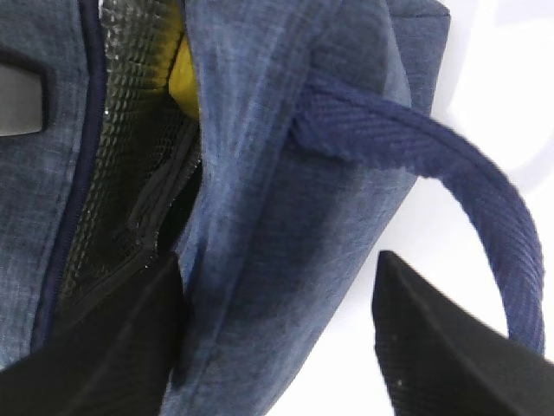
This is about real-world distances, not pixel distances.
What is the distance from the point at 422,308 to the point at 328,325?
211 mm

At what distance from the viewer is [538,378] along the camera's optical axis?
6.4 centimetres

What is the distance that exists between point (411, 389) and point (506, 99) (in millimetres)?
188

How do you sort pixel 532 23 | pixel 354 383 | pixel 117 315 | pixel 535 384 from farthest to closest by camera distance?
1. pixel 354 383
2. pixel 532 23
3. pixel 117 315
4. pixel 535 384

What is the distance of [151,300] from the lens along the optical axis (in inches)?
3.72

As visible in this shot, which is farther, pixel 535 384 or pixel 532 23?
pixel 532 23

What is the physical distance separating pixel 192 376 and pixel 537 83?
218 millimetres

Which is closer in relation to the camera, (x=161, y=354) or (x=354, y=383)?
(x=161, y=354)

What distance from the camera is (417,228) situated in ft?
0.837

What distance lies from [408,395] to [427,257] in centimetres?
16.8

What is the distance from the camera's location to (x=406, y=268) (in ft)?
0.354

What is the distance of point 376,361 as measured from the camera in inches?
10.77

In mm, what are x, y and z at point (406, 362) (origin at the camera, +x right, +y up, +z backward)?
(29, -39, -97)

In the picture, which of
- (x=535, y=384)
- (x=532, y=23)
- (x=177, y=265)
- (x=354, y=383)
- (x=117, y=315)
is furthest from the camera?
(x=354, y=383)

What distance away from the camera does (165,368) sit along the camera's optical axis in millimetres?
106

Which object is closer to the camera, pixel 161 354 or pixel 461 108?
pixel 161 354

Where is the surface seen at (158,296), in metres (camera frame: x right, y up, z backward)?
(-0.028, -0.024, -0.098)

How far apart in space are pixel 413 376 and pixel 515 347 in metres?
0.025

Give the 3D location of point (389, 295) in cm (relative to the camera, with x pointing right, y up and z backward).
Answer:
(2.7, -2.6, -10.6)

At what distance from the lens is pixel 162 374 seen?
0.103 metres

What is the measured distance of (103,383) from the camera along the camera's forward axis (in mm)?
70

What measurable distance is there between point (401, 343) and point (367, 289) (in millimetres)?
179

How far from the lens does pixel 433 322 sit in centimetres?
8.3
